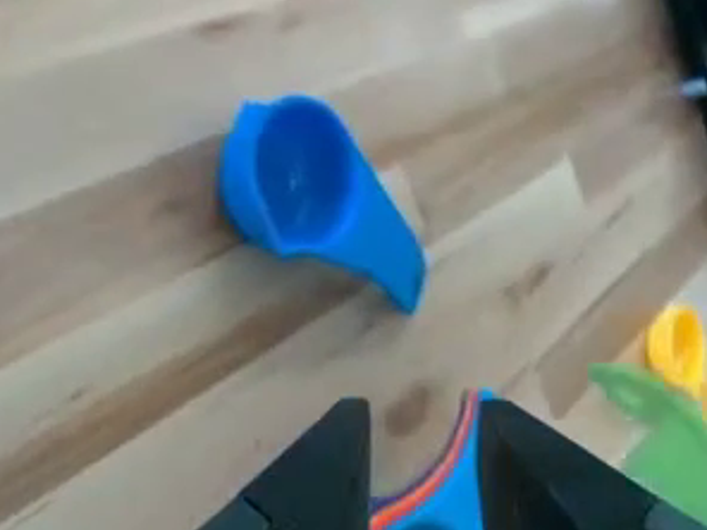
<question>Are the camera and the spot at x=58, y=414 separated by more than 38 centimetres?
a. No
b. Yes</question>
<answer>a</answer>
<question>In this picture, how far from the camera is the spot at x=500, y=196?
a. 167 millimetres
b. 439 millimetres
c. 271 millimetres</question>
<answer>b</answer>
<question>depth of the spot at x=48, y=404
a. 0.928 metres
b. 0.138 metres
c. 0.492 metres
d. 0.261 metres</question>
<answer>d</answer>
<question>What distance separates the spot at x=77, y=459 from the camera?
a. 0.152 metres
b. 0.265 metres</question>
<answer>b</answer>
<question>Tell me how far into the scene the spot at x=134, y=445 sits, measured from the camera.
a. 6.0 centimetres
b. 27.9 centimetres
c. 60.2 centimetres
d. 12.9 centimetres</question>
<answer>b</answer>
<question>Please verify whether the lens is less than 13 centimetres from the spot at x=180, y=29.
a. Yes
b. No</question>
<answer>b</answer>
